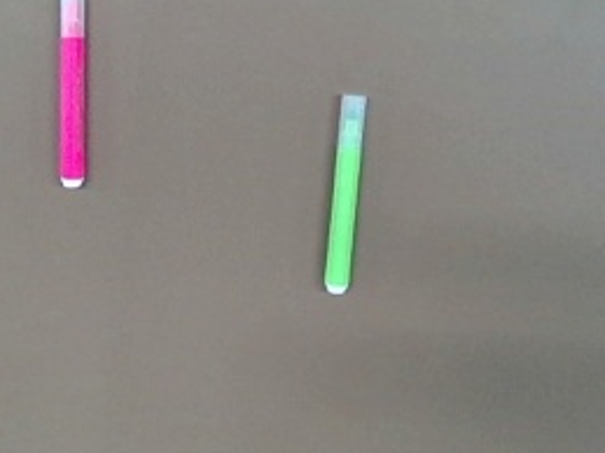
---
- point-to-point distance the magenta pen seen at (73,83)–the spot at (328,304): 226 mm.
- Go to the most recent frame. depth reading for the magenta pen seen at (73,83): 569 mm.
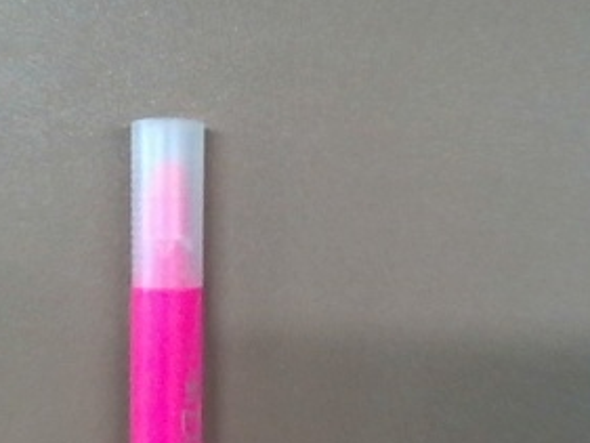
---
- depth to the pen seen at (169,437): 167 mm.
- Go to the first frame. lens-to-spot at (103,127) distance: 581 mm.
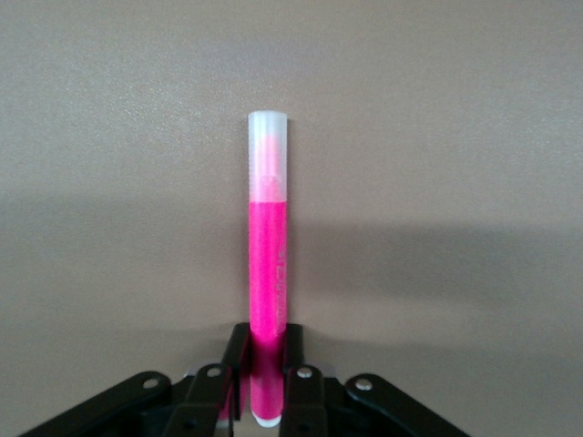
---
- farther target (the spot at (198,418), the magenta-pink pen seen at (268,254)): The magenta-pink pen seen at (268,254).
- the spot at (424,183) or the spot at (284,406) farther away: The spot at (424,183).
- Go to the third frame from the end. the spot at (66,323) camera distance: 609 mm.
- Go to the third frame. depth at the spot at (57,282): 156 mm.
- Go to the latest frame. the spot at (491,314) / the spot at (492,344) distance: 14 mm.
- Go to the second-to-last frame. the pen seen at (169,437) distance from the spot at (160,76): 78 mm.
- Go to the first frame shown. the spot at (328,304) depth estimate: 625 mm.
